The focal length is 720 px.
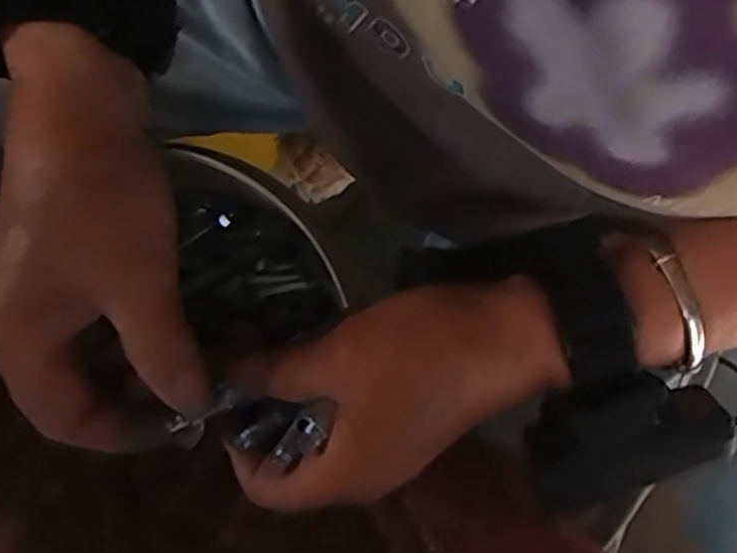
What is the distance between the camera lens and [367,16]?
0.776 feet

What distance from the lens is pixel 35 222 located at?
0.735ft

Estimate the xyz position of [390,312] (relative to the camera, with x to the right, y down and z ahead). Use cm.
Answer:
(0.8, 1.2, 25.3)

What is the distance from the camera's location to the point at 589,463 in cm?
24.4

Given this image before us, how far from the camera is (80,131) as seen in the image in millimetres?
222

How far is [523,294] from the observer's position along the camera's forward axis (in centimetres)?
24.7

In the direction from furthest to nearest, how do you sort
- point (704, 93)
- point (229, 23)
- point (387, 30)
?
point (229, 23) > point (387, 30) > point (704, 93)

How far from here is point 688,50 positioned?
6.85 inches

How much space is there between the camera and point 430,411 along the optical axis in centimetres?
24.8

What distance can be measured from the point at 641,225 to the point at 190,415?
0.176 meters

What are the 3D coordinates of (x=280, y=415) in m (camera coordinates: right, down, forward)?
(-0.033, 0.052, 0.279)

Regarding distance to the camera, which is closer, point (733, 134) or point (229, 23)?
point (733, 134)

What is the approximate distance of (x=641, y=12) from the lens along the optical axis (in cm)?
16.9

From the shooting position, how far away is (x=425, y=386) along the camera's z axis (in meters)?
0.246

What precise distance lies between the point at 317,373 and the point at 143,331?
0.060 meters

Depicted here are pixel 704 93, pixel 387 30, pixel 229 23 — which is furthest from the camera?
pixel 229 23

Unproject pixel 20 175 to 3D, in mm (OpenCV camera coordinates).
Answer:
(-107, -32, 226)

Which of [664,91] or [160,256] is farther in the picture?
[160,256]

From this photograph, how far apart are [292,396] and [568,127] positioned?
0.453 ft

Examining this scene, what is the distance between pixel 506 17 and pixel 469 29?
0.51 inches

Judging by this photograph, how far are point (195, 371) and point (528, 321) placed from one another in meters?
0.116

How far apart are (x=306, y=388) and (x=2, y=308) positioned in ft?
0.332
